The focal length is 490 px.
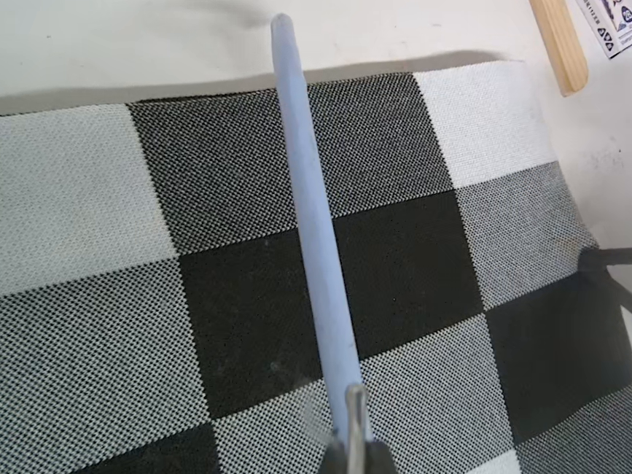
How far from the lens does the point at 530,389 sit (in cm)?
30.4

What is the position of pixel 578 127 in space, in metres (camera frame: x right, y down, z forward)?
(0.224, -0.087, 0.392)

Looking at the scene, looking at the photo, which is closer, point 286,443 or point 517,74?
point 286,443

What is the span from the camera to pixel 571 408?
1.028ft

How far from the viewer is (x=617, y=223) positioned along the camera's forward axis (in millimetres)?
389

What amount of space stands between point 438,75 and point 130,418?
0.25 metres

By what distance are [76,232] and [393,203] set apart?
0.538ft

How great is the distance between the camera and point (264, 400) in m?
0.25

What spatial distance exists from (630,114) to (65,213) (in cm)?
45.4

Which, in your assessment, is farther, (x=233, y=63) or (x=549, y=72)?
(x=549, y=72)

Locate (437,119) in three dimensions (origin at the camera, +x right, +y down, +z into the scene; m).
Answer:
(0.080, -0.073, 0.309)

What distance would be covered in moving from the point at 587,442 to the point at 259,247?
244 mm

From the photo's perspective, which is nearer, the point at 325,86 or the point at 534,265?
the point at 325,86

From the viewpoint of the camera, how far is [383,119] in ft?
0.96

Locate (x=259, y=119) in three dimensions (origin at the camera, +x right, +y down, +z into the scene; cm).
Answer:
(-3.0, -6.1, 26.7)

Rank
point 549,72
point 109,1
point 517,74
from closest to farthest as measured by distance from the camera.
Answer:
point 109,1 < point 517,74 < point 549,72

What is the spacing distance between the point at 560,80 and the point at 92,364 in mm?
386

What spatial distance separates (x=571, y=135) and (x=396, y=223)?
0.683ft

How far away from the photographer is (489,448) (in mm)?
289

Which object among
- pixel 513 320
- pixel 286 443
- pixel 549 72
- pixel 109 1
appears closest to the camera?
pixel 286 443

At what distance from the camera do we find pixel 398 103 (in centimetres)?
29.9

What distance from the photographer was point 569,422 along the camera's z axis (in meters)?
0.31

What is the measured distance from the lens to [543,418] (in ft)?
1.00
